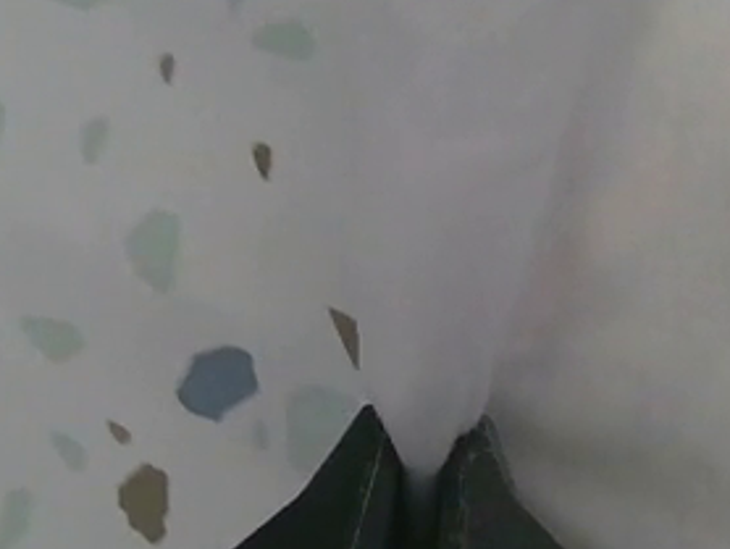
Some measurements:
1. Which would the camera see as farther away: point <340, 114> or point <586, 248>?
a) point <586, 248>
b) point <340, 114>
b) point <340, 114>
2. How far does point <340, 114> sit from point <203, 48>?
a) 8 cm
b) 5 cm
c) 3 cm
c) 3 cm
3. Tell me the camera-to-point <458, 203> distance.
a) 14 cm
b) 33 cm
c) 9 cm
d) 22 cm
a) 14 cm
